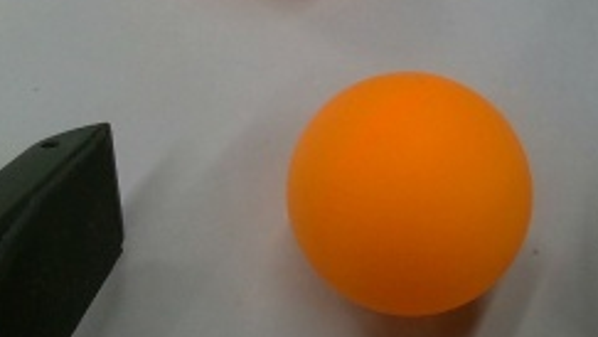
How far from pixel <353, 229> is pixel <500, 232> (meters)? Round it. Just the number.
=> 0.02
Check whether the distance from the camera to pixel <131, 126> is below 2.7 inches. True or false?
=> False
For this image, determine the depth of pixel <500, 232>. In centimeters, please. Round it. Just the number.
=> 8
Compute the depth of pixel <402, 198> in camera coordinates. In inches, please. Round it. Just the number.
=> 3
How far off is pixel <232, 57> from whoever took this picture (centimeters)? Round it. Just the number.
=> 12
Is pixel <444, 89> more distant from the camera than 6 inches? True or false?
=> False
